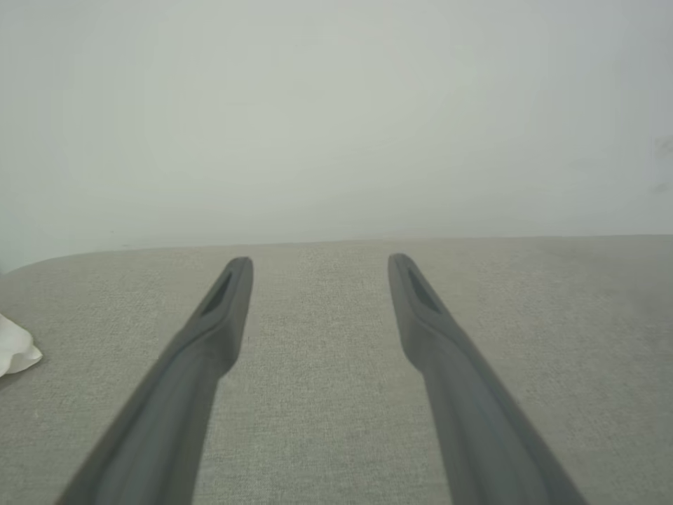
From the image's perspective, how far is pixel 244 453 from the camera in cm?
21.2

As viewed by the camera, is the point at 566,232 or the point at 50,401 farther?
the point at 566,232

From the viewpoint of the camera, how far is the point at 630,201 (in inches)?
27.62

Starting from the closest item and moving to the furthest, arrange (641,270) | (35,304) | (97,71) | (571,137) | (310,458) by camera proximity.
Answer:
(310,458)
(35,304)
(641,270)
(97,71)
(571,137)

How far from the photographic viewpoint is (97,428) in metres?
0.22

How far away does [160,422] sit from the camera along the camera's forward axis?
6.0cm

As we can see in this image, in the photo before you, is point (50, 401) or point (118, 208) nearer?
point (50, 401)

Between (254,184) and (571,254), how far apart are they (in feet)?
1.67

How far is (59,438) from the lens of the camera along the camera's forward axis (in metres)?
0.22

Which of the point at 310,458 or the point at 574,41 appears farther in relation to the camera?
the point at 574,41

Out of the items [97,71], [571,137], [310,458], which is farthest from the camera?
[571,137]

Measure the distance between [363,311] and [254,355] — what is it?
4.23 inches

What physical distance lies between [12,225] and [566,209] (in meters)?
1.09

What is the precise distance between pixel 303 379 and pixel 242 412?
47 millimetres

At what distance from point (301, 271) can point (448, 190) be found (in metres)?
0.39

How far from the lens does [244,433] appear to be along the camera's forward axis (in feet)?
0.73

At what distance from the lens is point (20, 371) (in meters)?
0.26

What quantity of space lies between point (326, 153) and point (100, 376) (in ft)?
1.53

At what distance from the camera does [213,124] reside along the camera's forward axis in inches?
22.32

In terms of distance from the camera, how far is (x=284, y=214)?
656 millimetres

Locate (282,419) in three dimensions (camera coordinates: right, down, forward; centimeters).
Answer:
(-3.6, 11.1, 23.1)

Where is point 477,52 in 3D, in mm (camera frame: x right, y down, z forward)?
(230, -327, 544)

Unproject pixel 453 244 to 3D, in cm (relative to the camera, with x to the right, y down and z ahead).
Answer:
(15.9, -1.2, 46.7)
